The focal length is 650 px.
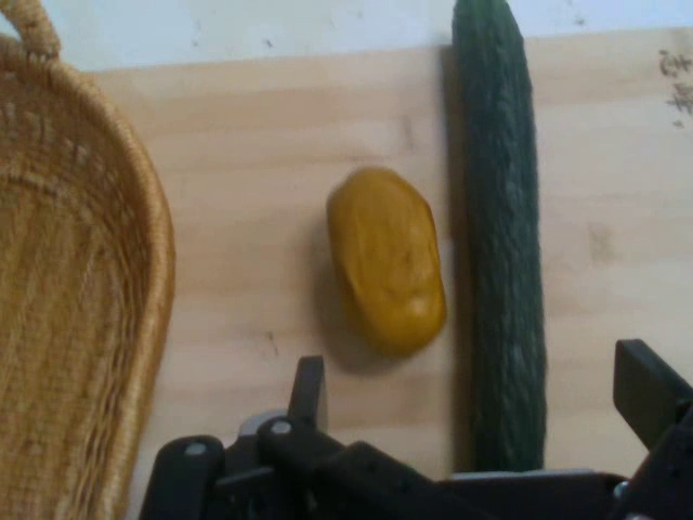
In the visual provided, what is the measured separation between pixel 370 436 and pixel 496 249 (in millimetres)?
109

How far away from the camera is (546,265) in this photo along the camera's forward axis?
346 millimetres

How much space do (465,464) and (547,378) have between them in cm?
5.9

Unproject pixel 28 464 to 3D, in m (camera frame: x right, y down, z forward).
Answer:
(-0.149, 0.096, 0.310)

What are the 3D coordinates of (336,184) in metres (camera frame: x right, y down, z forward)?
(-0.006, -0.042, 0.363)

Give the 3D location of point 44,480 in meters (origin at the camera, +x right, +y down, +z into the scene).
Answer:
(-0.140, 0.103, 0.307)

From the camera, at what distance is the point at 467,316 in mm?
339

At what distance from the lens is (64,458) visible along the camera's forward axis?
0.310m

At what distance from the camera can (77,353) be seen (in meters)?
0.327

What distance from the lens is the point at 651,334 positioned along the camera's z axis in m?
0.335

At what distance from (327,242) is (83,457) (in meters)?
0.158

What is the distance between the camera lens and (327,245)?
353 millimetres

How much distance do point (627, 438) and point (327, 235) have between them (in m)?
0.180

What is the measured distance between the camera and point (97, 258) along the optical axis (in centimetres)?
34.1

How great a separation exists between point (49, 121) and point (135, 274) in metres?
0.092

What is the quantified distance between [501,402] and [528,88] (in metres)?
0.164

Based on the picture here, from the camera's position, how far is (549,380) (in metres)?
0.327

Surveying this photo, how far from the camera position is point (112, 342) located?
32.8 cm
